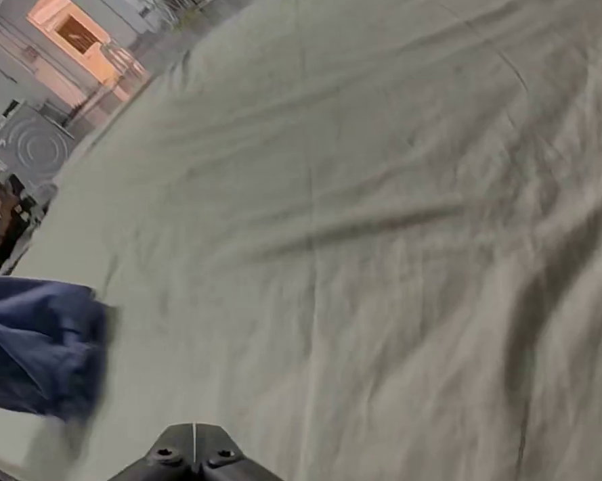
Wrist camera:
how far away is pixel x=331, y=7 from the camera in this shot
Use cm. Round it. About 58 centimetres.
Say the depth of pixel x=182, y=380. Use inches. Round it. About 11 inches.
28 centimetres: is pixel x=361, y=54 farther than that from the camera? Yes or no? Yes.
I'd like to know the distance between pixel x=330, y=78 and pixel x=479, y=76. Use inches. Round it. About 7 inches.
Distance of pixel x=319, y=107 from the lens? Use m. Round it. About 0.40 metres.
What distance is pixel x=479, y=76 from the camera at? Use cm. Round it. About 30 centimetres.
